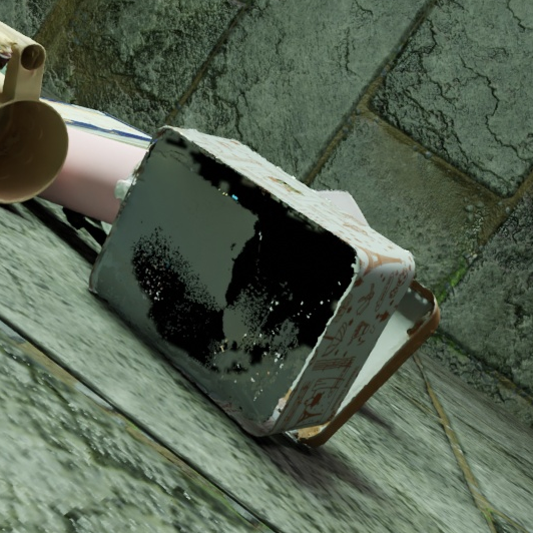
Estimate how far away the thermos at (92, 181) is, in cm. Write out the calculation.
Edges: (107, 138), (75, 212)
Physical size parallel to the image plane ≈ 6.4 cm
Apparent size = √((107 − 75)² + (212 − 138)²) = 81 px
Focal length ≈ 920 px
Distance from the camera = focal length × physical size ÷ apparent size = 920 × 6.4 ÷ 81 = 72.7 cm
